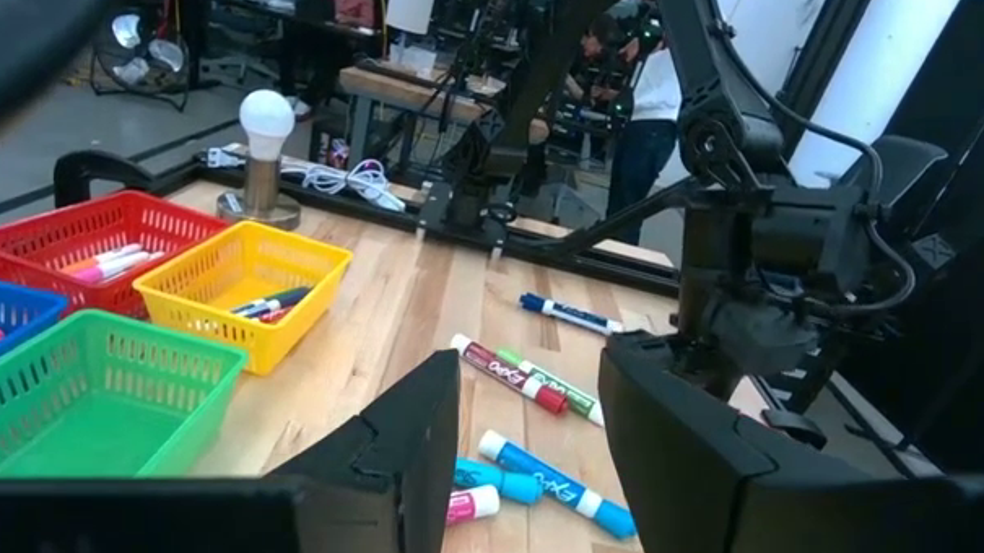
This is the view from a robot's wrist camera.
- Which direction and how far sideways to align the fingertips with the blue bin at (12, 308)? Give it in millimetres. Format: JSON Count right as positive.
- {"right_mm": -320}
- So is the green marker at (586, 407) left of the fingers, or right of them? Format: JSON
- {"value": "right"}
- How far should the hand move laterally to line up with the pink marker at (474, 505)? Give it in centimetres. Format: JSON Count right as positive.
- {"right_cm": -1.9}
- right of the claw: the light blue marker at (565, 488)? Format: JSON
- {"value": true}
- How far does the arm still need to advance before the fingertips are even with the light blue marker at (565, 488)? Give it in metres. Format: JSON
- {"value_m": 0.197}
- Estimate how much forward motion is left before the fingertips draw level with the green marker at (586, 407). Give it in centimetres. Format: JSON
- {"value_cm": 29.9}
